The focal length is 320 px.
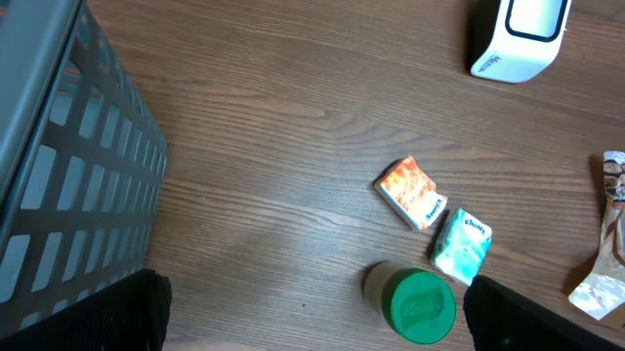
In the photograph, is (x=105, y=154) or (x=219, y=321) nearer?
(x=105, y=154)

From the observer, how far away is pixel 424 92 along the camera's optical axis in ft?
1.378

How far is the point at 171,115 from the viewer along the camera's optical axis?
1.214 feet

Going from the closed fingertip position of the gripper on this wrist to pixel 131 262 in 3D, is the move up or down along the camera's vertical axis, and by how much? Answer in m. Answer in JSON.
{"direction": "down", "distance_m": 0.040}

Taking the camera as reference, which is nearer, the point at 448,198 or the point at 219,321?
the point at 219,321

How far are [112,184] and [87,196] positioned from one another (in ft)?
0.107

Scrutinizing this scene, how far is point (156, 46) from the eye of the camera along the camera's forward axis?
1.247ft

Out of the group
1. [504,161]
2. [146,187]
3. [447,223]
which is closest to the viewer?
[146,187]

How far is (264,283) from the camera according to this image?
357 millimetres

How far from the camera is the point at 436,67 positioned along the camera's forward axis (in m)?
0.428

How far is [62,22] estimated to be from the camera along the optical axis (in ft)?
0.384

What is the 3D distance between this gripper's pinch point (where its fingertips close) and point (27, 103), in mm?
114

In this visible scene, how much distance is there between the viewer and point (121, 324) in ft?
0.253

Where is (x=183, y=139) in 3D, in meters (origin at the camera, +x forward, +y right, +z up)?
(0.368, -0.152, 0.043)

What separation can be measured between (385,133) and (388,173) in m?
0.061

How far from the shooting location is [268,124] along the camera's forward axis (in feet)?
1.262

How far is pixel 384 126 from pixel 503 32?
176mm

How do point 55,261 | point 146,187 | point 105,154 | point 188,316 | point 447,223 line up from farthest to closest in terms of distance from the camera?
1. point 447,223
2. point 188,316
3. point 146,187
4. point 105,154
5. point 55,261

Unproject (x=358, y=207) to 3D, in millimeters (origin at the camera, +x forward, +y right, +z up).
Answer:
(385, 54, -37)

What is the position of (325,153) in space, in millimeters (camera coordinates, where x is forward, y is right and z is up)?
(389, 14, 28)

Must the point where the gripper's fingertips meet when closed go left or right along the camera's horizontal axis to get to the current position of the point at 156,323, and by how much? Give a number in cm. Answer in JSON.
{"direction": "left", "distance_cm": 4.6}

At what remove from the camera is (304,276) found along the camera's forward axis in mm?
364

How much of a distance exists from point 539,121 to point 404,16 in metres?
0.238

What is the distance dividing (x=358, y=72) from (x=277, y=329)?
0.326 metres

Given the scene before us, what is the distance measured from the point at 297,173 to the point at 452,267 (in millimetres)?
209

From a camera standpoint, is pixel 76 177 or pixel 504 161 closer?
pixel 76 177

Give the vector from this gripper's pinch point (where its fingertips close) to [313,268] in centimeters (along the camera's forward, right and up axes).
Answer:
(27.2, 0.1, -7.3)
